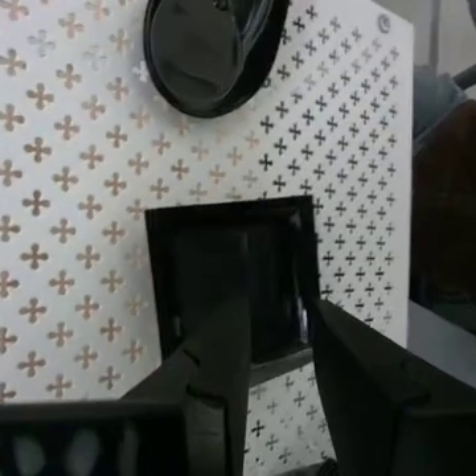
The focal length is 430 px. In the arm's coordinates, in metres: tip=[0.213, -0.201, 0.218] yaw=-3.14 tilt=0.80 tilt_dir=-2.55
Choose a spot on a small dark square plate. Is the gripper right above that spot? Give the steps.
Small dark square plate: pixel (233, 250)
Spot straight below the gripper: (189, 305)
Error right in the picture ~ 0.017 m
Error up in the picture ~ 0.019 m
Picture right, in the arm's axes = (cos(yaw), sin(yaw)) = (cos(-3.14), sin(-3.14)) = (-1.000, -0.002)
Picture up, in the arm's axes = (-sin(yaw), cos(yaw)) = (0.002, -1.000)
Move = error right * picture right + error up * picture up = 0.017 * (-1.000, -0.002) + 0.019 * (0.002, -1.000) = (-0.017, -0.019) m
New position = tip + move = (0.213, -0.201) + (-0.017, -0.019) = (0.196, -0.220) m
Length of the move = sqrt((-0.017)**2 + (-0.019)**2) = 0.025 m
Lined up (within 0.02 m)? 0.025 >= 0.02, so no
